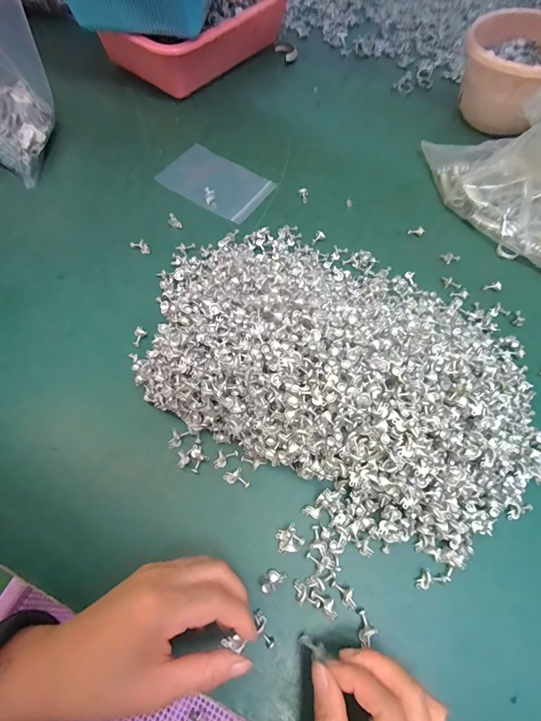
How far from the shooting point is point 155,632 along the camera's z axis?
18.2cm

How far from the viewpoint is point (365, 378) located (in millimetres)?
256

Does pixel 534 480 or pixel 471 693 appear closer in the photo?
pixel 471 693

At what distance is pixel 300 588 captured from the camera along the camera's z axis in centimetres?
24.8

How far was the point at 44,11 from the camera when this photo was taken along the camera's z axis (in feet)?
1.726

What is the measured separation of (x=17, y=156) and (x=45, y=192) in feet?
0.127

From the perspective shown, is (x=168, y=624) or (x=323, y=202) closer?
(x=168, y=624)

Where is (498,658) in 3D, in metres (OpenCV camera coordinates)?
(0.152, 0.199, 0.242)

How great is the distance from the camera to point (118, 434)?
294mm

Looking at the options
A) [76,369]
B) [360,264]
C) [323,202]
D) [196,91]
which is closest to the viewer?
[76,369]

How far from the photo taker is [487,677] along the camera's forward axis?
23.8 centimetres

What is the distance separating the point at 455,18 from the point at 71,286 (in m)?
0.731

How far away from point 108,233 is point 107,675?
0.359 meters

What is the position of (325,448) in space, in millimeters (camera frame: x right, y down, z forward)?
(38, 62, 253)

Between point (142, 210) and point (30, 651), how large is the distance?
378mm

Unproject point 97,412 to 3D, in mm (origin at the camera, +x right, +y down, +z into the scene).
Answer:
(-145, 44, 303)

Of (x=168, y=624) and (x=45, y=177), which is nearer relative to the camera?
(x=168, y=624)

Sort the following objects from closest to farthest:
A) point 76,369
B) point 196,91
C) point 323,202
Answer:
point 76,369 < point 323,202 < point 196,91

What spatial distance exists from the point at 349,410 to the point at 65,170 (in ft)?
1.377

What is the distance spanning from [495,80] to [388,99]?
136mm

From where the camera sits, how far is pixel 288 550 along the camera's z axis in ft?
0.834

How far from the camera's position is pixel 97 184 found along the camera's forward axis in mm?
404

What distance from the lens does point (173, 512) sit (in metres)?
0.265
